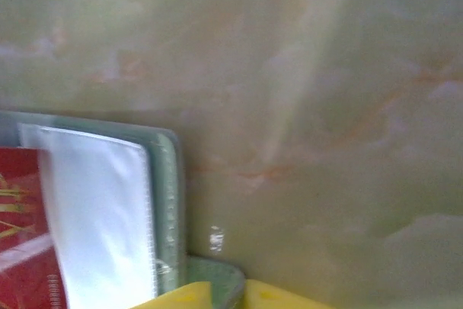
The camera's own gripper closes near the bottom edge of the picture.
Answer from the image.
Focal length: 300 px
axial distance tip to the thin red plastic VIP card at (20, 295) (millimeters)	21
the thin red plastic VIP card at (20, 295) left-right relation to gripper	left
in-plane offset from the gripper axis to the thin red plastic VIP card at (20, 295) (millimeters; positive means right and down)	[-86, 24]
